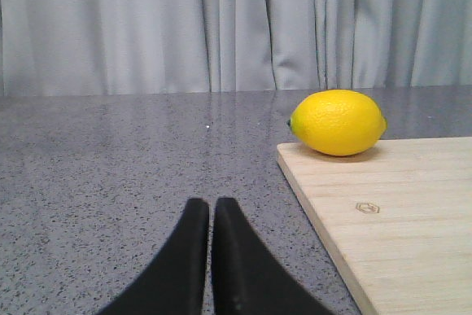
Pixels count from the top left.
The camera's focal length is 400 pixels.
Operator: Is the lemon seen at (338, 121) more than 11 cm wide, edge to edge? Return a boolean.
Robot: false
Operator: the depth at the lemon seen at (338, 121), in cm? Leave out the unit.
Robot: 36.5
